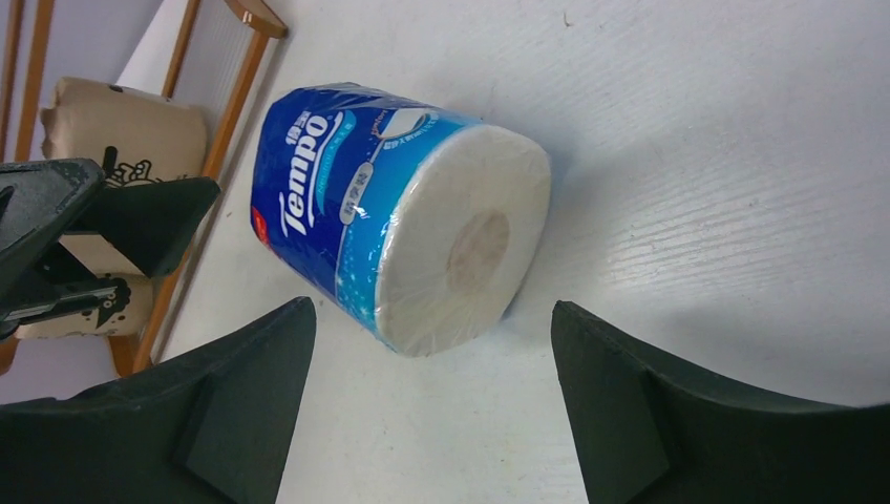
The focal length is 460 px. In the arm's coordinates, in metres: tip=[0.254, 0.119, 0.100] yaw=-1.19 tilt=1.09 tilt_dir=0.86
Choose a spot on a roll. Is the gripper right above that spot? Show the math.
Roll: pixel (400, 198)
Going straight down, the gripper lands at: (568, 294)
Offset right in the image ≈ -0.012 m
Offset up in the image ≈ 0.036 m
Image right, in the arm's axes = (cos(yaw), sin(yaw)) = (cos(-1.19), sin(-1.19)) = (0.372, -0.928)
Image up, in the arm's axes = (-sin(yaw), cos(yaw)) = (0.928, 0.372)
Move = offset right × image right + offset up × image up = -0.012 × (0.372, -0.928) + 0.036 × (0.928, 0.372) = (0.029, 0.025) m
New position = tip + move = (0.254, 0.119) + (0.029, 0.025) = (0.283, 0.144) m
Length of the move = √(0.029² + 0.025²) = 0.038 m
Lined up (within 0.02 m)? 0.038 ≥ 0.02, so no
